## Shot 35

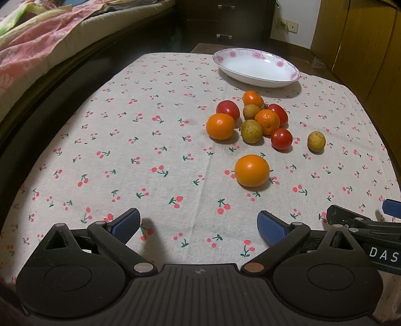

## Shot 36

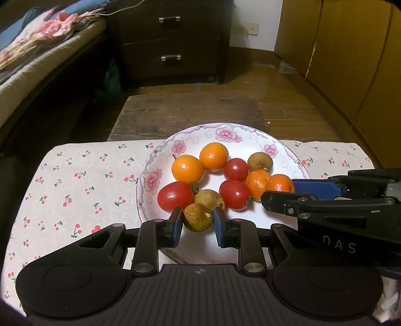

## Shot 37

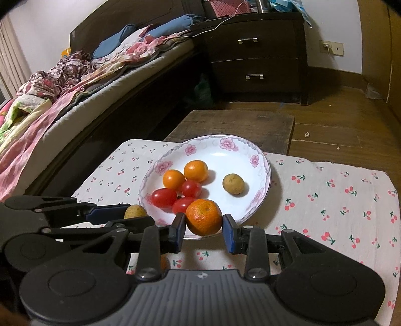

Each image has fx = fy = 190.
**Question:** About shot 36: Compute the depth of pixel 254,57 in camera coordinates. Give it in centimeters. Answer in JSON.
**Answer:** {"result_cm": 112.7}

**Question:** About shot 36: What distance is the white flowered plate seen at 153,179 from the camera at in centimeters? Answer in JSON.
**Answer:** {"result_cm": 19.6}

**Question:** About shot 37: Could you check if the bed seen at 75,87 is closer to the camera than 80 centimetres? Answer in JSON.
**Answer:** {"result": true}

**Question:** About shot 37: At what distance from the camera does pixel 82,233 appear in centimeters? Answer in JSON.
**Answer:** {"result_cm": 10.8}

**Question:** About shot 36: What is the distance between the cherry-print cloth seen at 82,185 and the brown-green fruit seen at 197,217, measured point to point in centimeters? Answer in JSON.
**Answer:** {"result_cm": 16.7}

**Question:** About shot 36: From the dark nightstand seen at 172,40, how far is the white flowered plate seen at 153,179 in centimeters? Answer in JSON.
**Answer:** {"result_cm": 78.8}

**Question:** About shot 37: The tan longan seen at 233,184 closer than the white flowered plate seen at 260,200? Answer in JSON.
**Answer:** {"result": false}

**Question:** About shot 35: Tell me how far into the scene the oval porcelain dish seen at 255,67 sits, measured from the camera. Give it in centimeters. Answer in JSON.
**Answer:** {"result_cm": 37.0}

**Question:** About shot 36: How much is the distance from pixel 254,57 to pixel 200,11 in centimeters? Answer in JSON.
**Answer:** {"result_cm": 66.2}

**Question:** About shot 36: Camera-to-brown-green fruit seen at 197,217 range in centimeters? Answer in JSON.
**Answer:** {"result_cm": 14.6}

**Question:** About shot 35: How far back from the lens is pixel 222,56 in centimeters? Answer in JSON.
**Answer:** {"result_cm": 36.2}

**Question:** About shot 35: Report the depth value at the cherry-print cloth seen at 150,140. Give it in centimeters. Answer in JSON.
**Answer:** {"result_cm": 22.9}

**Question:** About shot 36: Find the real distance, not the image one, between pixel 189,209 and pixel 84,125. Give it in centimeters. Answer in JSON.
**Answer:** {"result_cm": 52.9}

